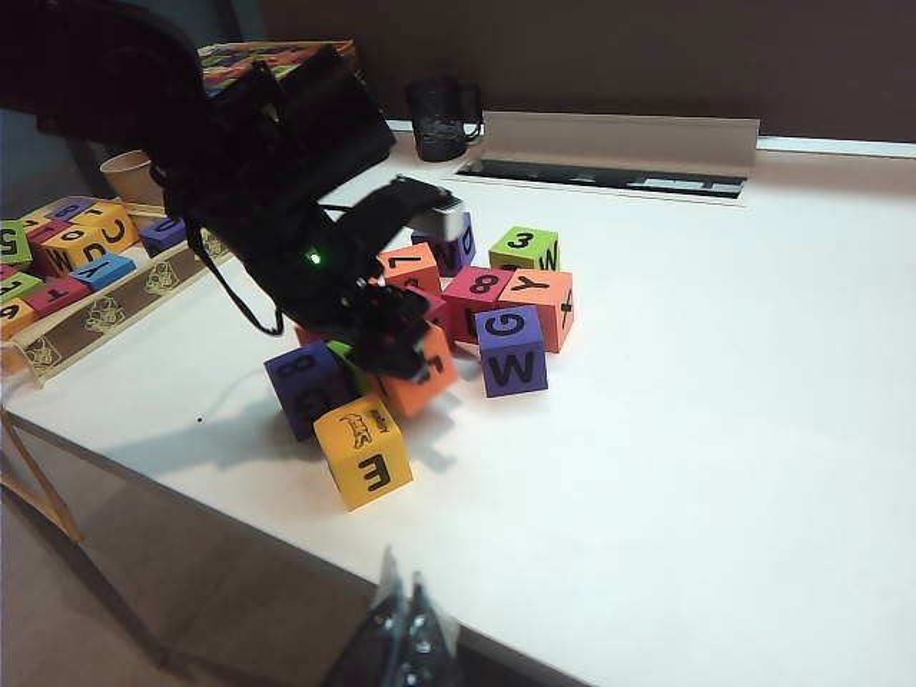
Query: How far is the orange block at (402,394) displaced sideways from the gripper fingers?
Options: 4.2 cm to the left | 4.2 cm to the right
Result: 4.2 cm to the left
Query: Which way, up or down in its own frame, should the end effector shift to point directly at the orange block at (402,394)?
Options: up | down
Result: down
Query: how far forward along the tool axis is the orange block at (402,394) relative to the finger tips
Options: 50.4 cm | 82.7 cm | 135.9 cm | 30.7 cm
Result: 30.7 cm
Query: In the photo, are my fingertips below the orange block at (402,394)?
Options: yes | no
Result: yes
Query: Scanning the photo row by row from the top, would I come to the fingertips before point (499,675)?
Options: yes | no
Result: yes
